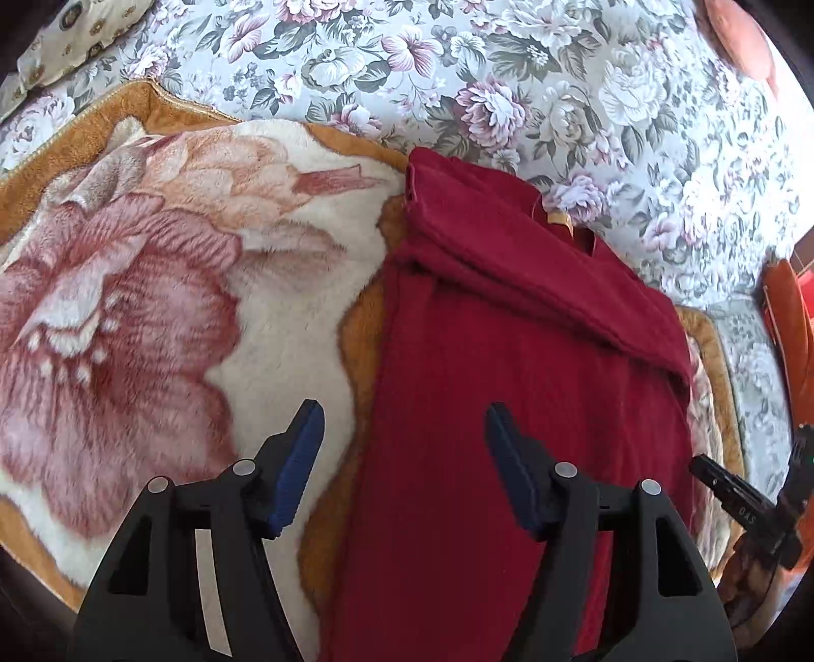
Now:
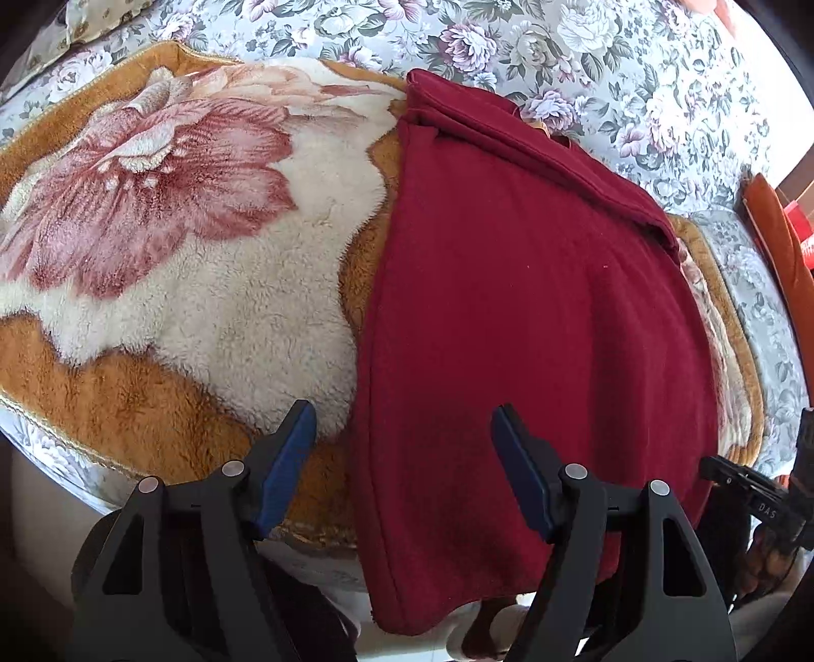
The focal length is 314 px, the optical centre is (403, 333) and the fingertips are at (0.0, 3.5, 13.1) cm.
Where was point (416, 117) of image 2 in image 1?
[410, 262]
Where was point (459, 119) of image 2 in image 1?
[466, 262]
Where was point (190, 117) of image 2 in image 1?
[121, 257]
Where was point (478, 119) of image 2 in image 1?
[490, 259]
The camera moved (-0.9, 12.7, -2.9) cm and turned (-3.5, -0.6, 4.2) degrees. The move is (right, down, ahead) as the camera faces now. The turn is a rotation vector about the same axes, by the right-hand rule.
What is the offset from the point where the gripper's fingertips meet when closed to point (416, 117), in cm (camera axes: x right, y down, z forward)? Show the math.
Match in image 1: (410, 262)
Lens distortion: too large to triangulate
Depth by eye ≈ 22.2 cm
Right of the camera ≈ 1.1 cm
Down from the camera ≈ -18.4 cm
Offset = (right, down, depth) - fingertips = (1.1, -18.4, 22.2) - (0.0, 3.5, 13.1) = (1.1, -21.9, 9.1) cm
Is that point where the fingertips would close? no
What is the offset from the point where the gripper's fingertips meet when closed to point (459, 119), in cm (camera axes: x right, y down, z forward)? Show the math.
Match in image 1: (466, 262)
Lens distortion: too large to triangulate
Depth by eye ≈ 22.8 cm
Right of the camera ≈ 5.0 cm
Down from the camera ≈ -18.9 cm
Offset = (right, down, depth) - fingertips = (5.0, -18.9, 22.8) - (0.0, 3.5, 13.1) = (5.0, -22.4, 9.7) cm
Is that point where the fingertips would close? no
